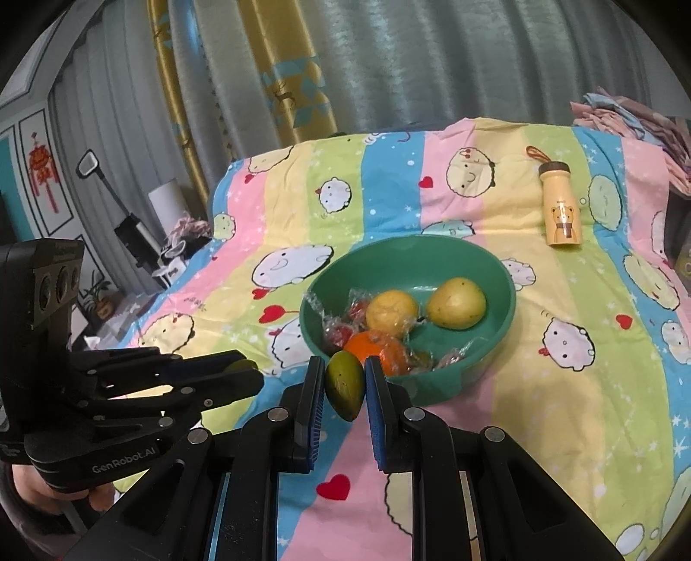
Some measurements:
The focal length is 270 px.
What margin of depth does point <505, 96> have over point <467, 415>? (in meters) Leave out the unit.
0.386

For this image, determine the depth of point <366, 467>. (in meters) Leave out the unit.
0.187

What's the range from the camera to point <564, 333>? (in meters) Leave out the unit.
0.214

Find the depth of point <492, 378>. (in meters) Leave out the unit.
0.218

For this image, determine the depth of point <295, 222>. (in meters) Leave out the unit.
0.591

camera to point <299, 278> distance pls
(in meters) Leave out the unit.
0.452

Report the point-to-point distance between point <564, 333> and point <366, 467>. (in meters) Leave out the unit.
0.245

